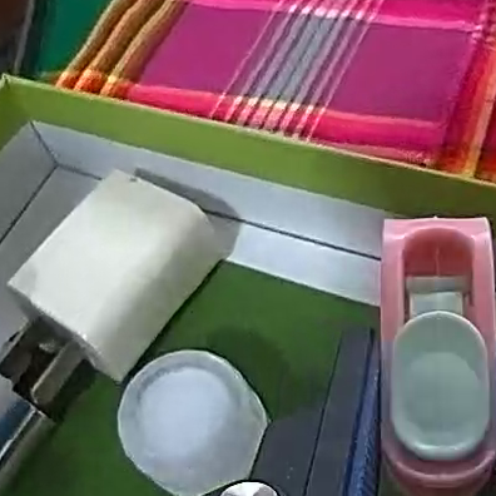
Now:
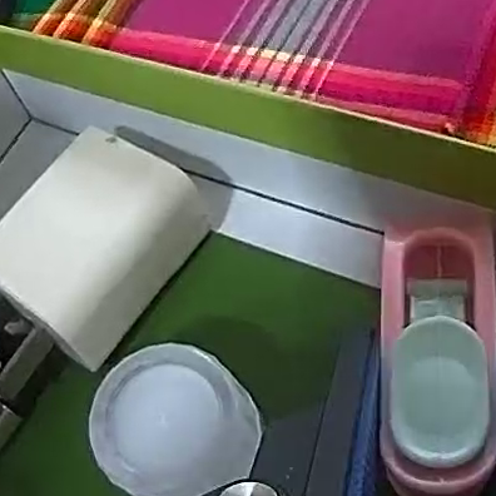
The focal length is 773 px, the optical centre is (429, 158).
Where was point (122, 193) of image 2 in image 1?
[142, 225]
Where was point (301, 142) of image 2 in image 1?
[298, 178]
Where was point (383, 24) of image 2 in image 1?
[369, 73]
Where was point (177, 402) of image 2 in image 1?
[194, 400]
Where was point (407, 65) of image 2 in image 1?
[391, 110]
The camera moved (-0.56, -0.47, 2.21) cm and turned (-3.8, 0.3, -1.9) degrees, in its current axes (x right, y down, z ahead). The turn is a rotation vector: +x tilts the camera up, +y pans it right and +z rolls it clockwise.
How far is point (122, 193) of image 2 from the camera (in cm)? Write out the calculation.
In image 1: (142, 225)
Lens distortion: too large to triangulate
Depth: about 13.7 cm
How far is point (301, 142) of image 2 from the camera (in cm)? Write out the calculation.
In image 1: (298, 178)
Lens distortion: small
Corrected for the turn = (298, 178) rotated by (3.8, -0.3, 1.9) degrees = (294, 122)
Parallax in y = 122 - 142 = -20 px
Pixels from centre = 122 - 158 = -36 px
Depth = (focal length * move down - pixels from centre * move ahead) / parallax = (773 * (-0.47) - (-36) * 2.21) / (-20) = (-363.31 - (-79.56)) / (-20) = -283.75 / (-20) = 14.2 cm
